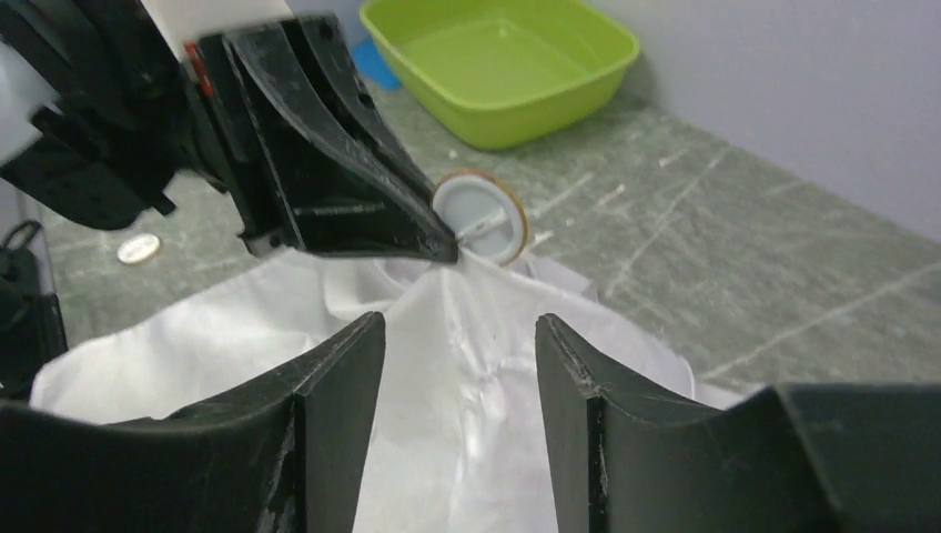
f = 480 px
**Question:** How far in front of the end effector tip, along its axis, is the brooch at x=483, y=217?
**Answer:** 5.6 cm or so.

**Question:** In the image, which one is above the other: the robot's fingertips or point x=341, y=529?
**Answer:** In the image, the robot's fingertips are above point x=341, y=529.

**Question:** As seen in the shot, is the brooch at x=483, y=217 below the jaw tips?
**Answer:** No.

